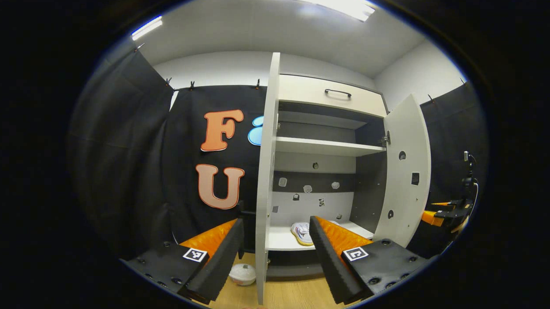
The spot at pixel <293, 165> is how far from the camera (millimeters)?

729 mm

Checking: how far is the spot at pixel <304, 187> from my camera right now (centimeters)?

71.9 cm

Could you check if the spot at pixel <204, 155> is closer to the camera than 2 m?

Yes

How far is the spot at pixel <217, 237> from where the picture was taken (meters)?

0.096 m

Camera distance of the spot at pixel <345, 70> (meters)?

1.534 m

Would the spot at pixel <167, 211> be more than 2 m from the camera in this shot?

No

